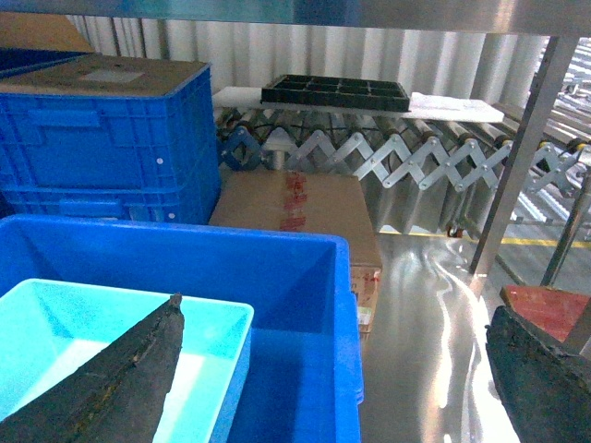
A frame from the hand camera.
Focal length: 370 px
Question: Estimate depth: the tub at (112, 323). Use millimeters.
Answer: around 522 millimeters

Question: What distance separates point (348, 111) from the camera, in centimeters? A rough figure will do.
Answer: around 117 centimeters

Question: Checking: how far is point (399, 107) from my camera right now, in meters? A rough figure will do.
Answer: around 1.14 meters

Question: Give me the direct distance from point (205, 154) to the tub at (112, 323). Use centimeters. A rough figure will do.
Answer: around 44 centimeters

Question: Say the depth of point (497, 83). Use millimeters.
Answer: around 1505 millimeters

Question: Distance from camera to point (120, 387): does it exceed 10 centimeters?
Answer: no

